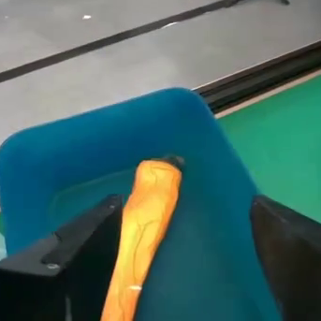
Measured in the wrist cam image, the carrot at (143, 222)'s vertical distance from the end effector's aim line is 2.0 in down.
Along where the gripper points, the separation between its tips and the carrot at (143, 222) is 2.9 in.
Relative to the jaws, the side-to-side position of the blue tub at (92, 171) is 2.5 in to the left.
